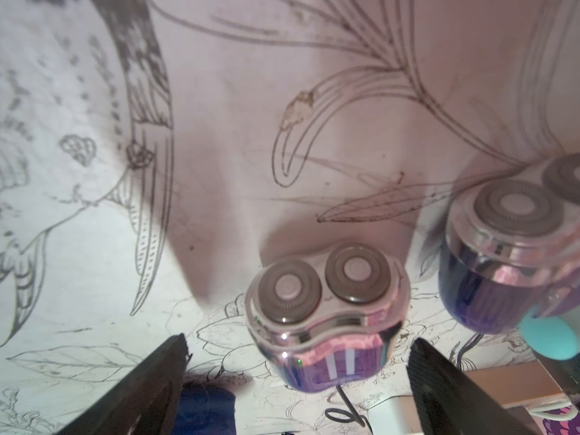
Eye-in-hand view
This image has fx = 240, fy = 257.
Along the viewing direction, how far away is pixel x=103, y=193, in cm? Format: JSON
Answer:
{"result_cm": 7.1}
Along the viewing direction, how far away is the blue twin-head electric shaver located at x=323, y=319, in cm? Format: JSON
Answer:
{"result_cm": 7.6}
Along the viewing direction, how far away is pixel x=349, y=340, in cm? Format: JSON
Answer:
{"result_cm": 7.6}
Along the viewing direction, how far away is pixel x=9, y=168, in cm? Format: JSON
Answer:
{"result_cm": 6.4}
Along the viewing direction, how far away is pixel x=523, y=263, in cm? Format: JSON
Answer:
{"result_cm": 6.7}
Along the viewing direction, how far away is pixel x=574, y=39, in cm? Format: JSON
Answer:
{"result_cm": 6.0}
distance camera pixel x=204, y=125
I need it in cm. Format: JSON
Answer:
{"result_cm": 6.4}
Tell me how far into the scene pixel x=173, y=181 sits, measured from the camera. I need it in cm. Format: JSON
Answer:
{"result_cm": 7.2}
